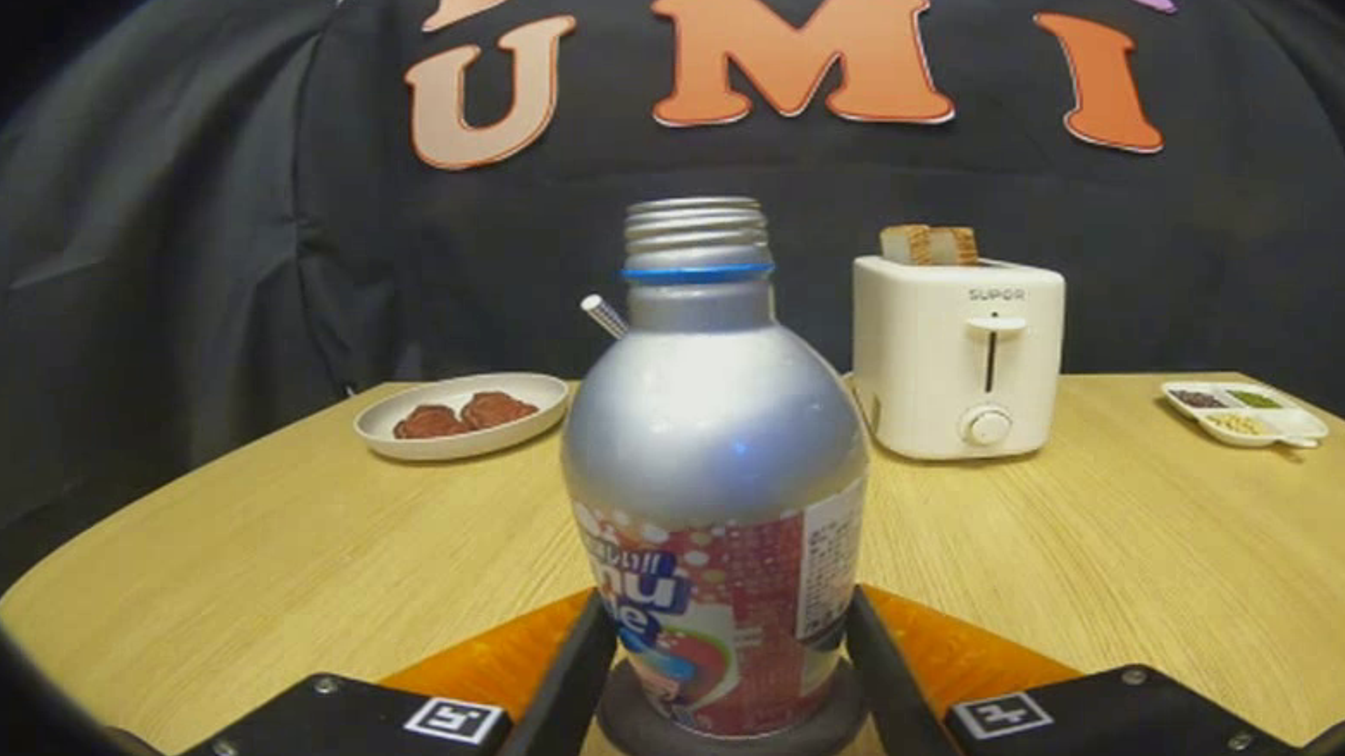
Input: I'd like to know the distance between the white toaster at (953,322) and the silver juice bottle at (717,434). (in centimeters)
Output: It's about 29.0 cm.
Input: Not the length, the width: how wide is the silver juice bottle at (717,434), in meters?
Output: I'd say 0.061 m.
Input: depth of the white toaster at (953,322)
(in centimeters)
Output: 33.5 cm, roughly.
